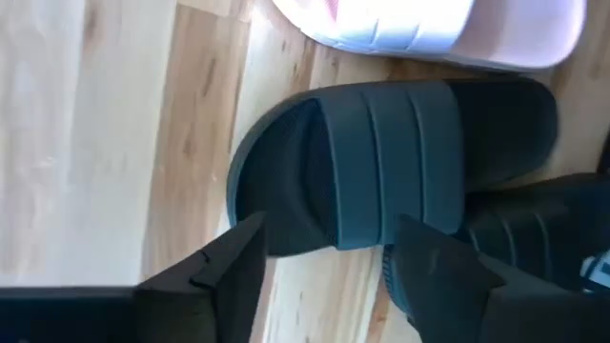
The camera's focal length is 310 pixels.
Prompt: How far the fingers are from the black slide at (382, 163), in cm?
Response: 7.7

